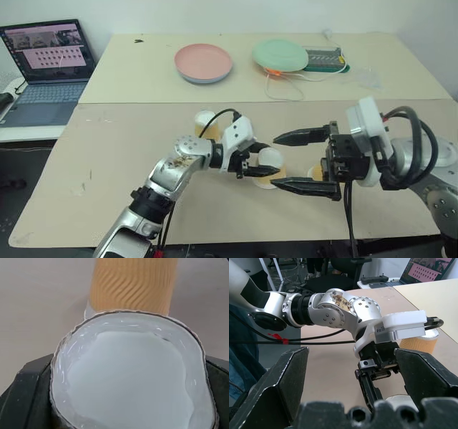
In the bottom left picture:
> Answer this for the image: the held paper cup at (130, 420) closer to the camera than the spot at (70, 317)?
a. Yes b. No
a.
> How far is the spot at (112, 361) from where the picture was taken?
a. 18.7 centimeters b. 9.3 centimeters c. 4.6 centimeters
b.
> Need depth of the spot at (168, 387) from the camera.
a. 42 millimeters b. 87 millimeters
b.
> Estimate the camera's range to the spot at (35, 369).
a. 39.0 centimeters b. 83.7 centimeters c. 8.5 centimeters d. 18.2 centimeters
c.
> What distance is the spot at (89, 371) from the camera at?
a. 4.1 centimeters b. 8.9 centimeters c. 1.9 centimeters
b.
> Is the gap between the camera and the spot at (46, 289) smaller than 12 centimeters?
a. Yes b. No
b.
